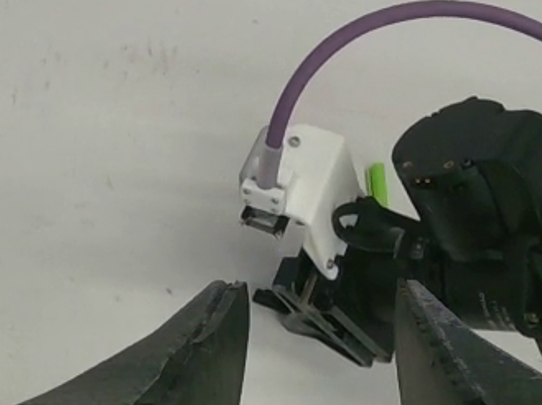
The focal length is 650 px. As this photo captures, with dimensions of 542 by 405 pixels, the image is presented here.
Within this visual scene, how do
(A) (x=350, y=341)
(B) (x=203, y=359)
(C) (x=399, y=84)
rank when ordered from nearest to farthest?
(B) (x=203, y=359)
(A) (x=350, y=341)
(C) (x=399, y=84)

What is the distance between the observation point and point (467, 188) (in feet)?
0.851

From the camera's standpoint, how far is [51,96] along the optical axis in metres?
0.500

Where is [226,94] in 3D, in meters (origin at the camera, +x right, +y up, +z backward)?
(-0.036, 0.089, -0.538)

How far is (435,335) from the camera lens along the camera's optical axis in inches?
4.11

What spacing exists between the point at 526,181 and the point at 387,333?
154mm

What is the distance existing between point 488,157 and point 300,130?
11.3cm

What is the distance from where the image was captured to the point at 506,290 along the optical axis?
0.903 feet

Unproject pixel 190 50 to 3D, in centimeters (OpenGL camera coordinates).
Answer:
(-6.6, 12.7, -54.7)

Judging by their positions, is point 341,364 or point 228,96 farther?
point 228,96

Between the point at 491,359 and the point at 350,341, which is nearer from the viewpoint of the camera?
the point at 491,359

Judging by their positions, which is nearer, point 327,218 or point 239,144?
point 327,218

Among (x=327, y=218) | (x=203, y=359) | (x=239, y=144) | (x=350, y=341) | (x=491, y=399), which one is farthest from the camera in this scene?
(x=239, y=144)

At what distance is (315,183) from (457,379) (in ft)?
0.798

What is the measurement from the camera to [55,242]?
456mm

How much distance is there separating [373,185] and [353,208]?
0.187 metres

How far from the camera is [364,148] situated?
0.550m

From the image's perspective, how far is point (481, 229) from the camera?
27.0cm

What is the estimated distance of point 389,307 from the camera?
34.9cm

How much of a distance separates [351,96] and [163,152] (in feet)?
0.577

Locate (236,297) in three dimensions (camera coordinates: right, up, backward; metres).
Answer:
(-0.007, -0.019, -0.132)

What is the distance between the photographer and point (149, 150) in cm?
50.1

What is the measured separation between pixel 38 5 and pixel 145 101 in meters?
0.116
